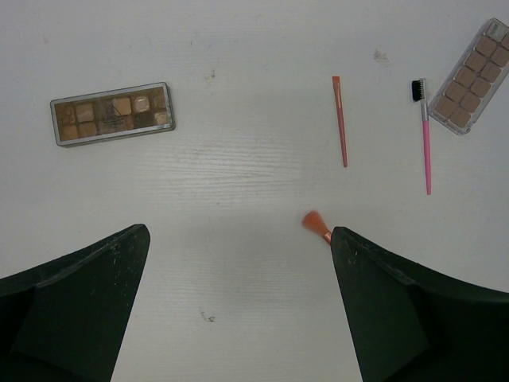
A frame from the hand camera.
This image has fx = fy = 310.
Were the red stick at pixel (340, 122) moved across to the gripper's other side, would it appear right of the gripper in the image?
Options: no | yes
no
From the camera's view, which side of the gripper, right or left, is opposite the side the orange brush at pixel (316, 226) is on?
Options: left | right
left
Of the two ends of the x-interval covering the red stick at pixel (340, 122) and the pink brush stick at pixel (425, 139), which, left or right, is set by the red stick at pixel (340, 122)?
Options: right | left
left
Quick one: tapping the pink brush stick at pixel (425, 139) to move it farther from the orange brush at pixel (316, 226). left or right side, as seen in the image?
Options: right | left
left
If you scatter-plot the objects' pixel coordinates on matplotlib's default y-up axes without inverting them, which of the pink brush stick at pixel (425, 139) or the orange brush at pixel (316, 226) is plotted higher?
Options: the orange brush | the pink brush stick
the orange brush
